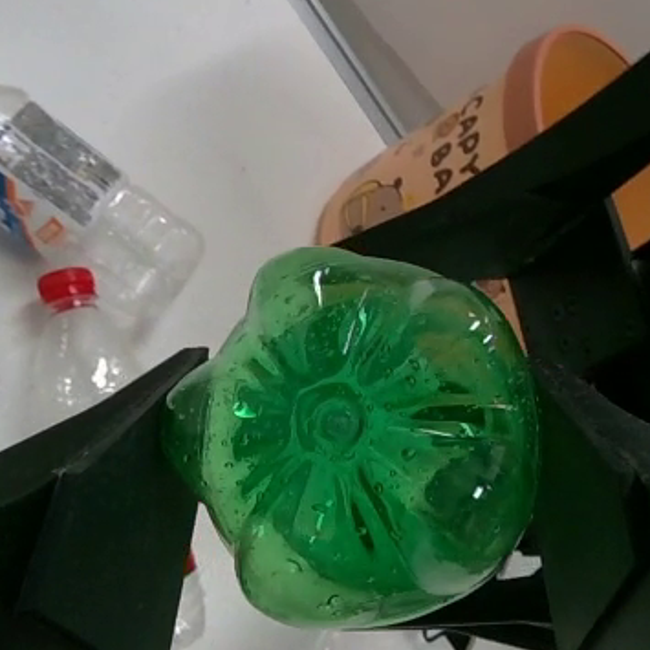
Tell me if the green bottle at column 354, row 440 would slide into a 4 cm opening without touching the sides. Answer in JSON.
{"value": false}
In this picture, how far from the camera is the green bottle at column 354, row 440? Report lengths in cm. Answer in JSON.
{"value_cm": 11.0}
